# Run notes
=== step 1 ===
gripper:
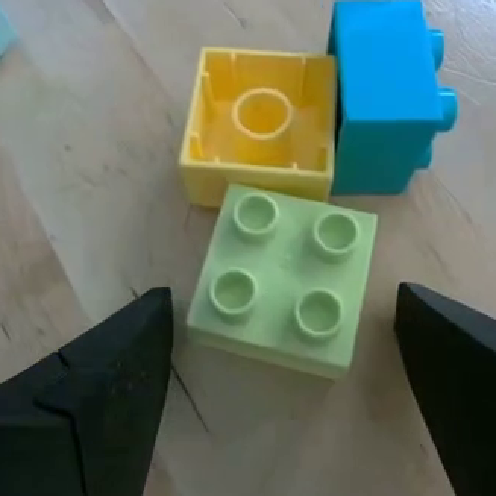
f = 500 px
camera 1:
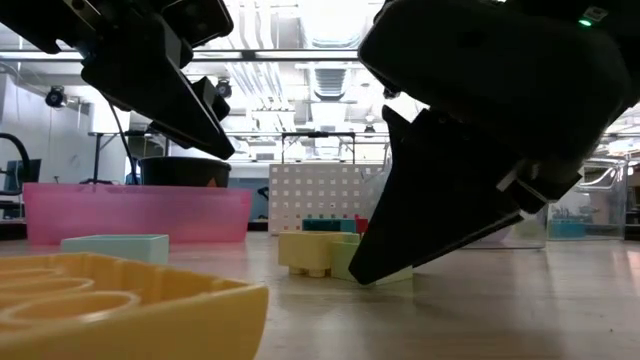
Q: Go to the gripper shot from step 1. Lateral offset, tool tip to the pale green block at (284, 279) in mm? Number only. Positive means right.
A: -3
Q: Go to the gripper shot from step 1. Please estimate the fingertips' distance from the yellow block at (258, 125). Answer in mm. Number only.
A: 44
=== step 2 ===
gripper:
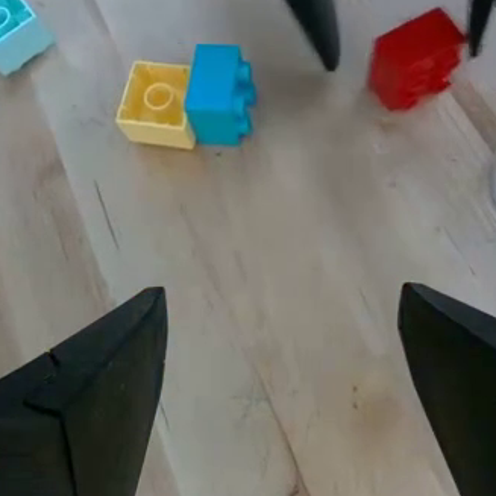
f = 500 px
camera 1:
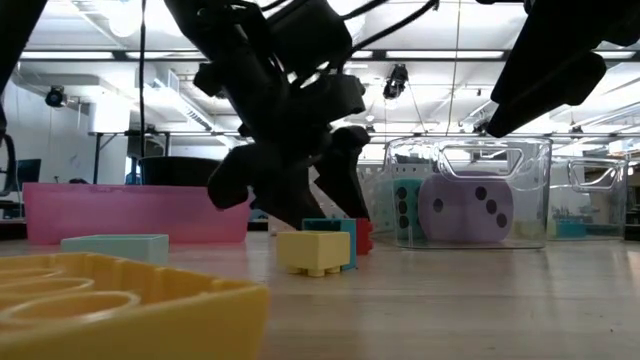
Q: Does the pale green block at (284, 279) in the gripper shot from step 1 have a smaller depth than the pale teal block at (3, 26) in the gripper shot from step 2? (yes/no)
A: yes
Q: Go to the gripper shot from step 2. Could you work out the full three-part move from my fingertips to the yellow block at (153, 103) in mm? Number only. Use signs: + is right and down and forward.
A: (-52, -31, +129)
